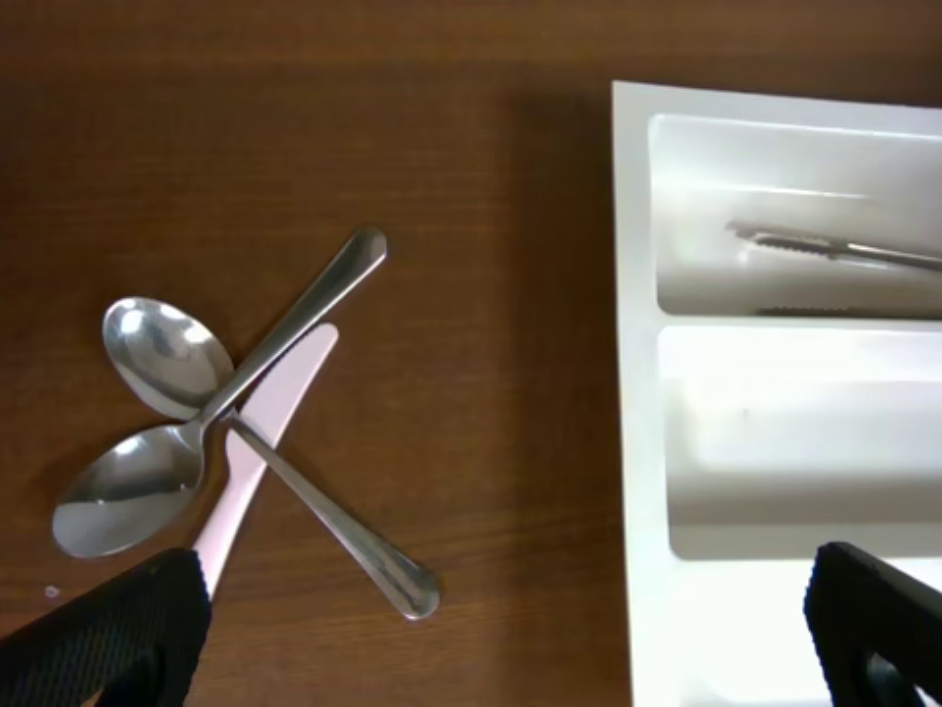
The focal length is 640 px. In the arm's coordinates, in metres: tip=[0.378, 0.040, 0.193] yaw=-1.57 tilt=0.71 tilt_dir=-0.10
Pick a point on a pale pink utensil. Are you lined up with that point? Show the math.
Pale pink utensil: pixel (271, 403)
Spot straight below the gripper: (468, 537)
Offset right in the picture ≈ -0.091 m
Offset up in the picture ≈ 0.058 m
Picture right, in the arm's axes = (cos(yaw), sin(yaw)) = (cos(-1.57), sin(-1.57)) = (0.001, -1.000)
Picture up, in the arm's axes = (-sin(yaw), cos(yaw)) = (1.000, 0.001)
Move = offset right * picture right + offset up * picture up = -0.091 * (0.001, -1.000) + 0.058 * (1.000, 0.001) = (0.058, 0.091) m
Goal = tip + move = (0.378, 0.040) + (0.058, 0.091) = (0.436, 0.131) m
Distance to move = sqrt(0.058^2 + 0.091^2) = 0.108 m
Lined up (within 0.02 m)? 0.108 >= 0.02, so no
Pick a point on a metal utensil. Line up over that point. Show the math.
Metal utensil: pixel (132, 491)
Spot straight below the gripper: (468, 537)
Offset right in the picture ≈ -0.142 m
Offset up in the picture ≈ 0.017 m
Picture right, in the arm's axes = (cos(yaw), sin(yaw)) = (cos(-1.57), sin(-1.57)) = (0.001, -1.000)
Picture up, in the arm's axes = (-sin(yaw), cos(yaw)) = (1.000, 0.001)
Move = offset right * picture right + offset up * picture up = -0.142 * (0.001, -1.000) + 0.017 * (1.000, 0.001) = (0.017, 0.142) m
Goal = tip + move = (0.378, 0.040) + (0.017, 0.142) = (0.395, 0.182) m
Distance to move = sqrt(0.017^2 + 0.142^2) = 0.143 m
Already lined up (within 0.02 m)? 0.143 >= 0.02, so no
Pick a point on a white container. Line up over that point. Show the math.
White container: pixel (927, 440)
Spot straight below the gripper: (468, 537)
Offset right in the picture ≈ 0.235 m
Offset up in the picture ≈ 0.050 m
Picture right, in the arm's axes = (cos(yaw), sin(yaw)) = (cos(-1.57), sin(-1.57)) = (0.001, -1.000)
Picture up, in the arm's axes = (-sin(yaw), cos(yaw)) = (1.000, 0.001)
Move = offset right * picture right + offset up * picture up = 0.235 * (0.001, -1.000) + 0.050 * (1.000, 0.001) = (0.050, -0.235) m
Goal = tip + move = (0.378, 0.040) + (0.050, -0.235) = (0.428, -0.195) m
Distance to move = sqrt(0.050^2 + (-0.235)^2) = 0.240 m
Already lined up (within 0.02 m)? 0.240 >= 0.02, so no
